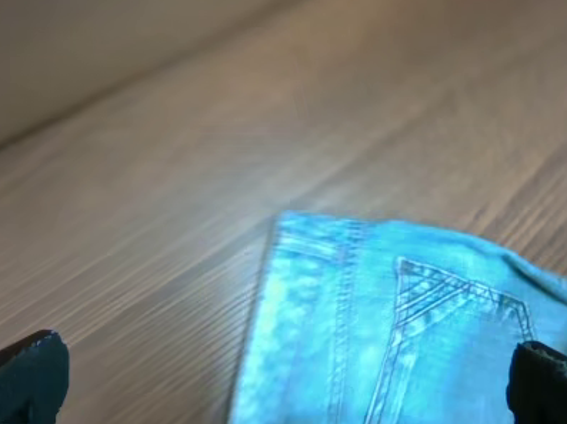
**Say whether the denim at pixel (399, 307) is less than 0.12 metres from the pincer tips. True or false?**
False.

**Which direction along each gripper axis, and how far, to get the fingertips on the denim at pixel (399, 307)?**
Right: 0.083 metres, then down: 0.163 metres, then forward: 0.211 metres.

